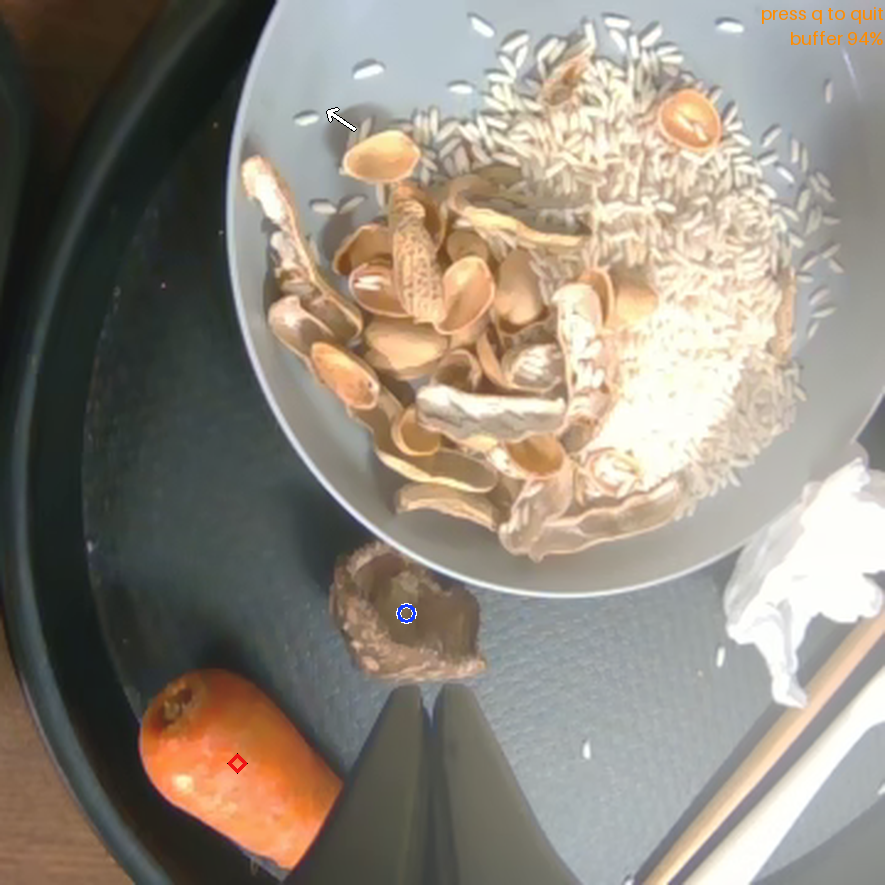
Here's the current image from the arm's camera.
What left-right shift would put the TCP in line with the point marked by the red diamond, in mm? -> Something like 47mm left.
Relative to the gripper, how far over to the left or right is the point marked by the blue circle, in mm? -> 8mm left.
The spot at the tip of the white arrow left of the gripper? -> yes
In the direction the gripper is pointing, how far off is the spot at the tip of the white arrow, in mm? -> Approximately 129mm.
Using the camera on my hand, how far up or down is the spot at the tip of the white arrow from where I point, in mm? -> A correction of 60mm up.
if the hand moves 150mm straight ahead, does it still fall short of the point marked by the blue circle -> no
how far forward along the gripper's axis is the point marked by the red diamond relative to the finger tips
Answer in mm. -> Looks like 65mm.
